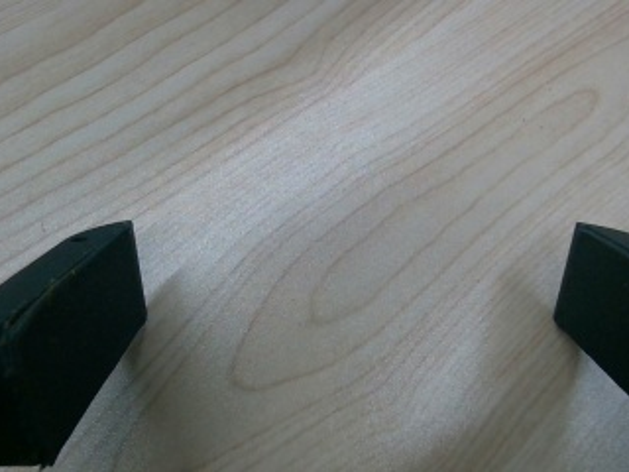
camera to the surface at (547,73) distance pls 0.150 m
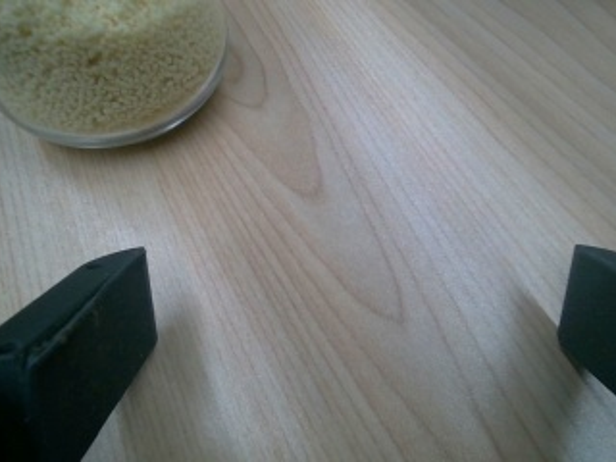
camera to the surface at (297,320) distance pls 0.116 m
